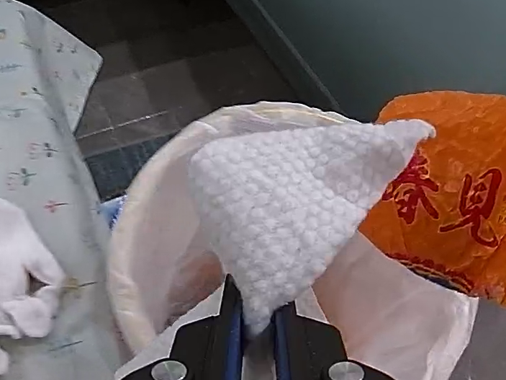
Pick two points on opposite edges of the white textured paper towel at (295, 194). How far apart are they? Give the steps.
Physical span: about 4.3 cm
Endpoints: (227, 138), (349, 238)
Span in pixels = sqrt((349 - 227)^2 + (238 - 138)^2) = 158 px
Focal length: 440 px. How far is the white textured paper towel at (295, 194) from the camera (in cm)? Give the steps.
Depth = focal length * physical span / span in pixels = 440 * 4.3 / 158 = 12.0 cm
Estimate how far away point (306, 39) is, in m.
0.634
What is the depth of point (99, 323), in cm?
24.7
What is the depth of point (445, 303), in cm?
28.2
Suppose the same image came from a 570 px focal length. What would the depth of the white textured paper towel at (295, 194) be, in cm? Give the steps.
Depth = focal length * physical span / span in pixels = 570 * 4.3 / 158 = 15.5 cm
